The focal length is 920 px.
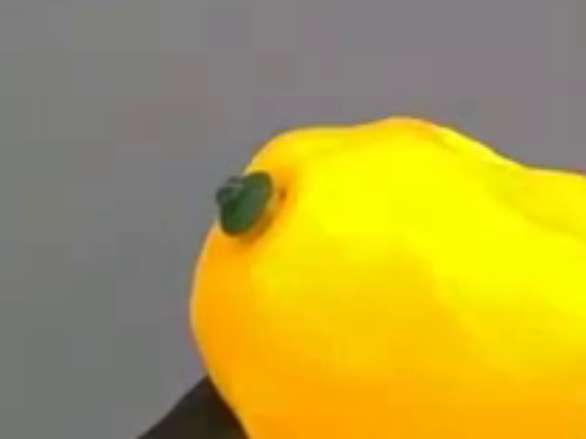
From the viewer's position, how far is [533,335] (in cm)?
8.5

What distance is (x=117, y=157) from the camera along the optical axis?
0.671 ft

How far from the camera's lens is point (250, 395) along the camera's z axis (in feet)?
0.296

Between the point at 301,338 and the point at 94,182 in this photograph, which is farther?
the point at 94,182

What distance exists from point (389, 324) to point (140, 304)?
0.126 meters

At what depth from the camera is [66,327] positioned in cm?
20.4

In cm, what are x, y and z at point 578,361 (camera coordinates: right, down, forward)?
(2.7, 1.3, 8.4)

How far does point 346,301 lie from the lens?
0.088 m

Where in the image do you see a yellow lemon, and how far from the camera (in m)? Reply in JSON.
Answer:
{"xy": [451, 372], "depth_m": 0.085}

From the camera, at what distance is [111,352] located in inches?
8.06

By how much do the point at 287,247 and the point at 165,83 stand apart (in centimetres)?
12.2

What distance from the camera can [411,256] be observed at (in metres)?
0.089

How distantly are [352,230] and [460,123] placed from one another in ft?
0.423

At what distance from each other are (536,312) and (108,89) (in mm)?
139

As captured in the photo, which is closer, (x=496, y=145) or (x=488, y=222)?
(x=488, y=222)

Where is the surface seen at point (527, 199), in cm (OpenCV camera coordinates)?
(2.5, -0.2, 9.5)

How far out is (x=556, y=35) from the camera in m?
0.216
